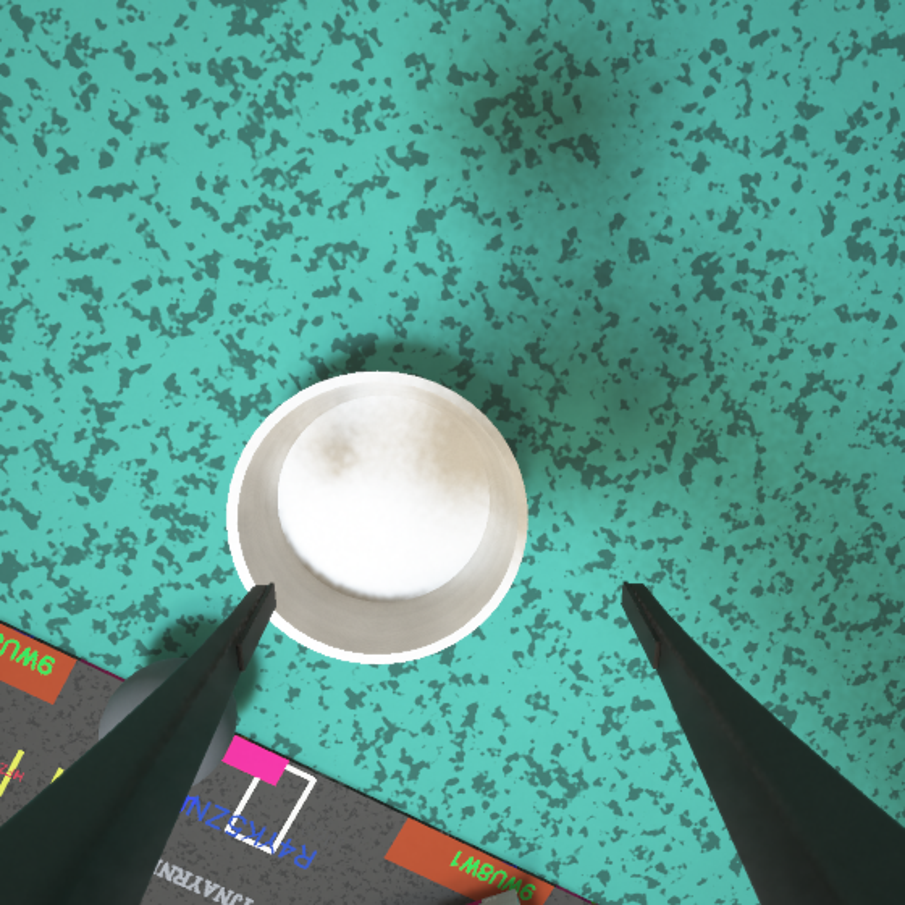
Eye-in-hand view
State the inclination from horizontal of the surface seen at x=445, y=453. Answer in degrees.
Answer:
0
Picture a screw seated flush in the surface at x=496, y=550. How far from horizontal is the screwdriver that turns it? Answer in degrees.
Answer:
10
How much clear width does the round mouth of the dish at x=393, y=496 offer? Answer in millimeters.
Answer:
80
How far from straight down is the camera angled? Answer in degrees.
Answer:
8
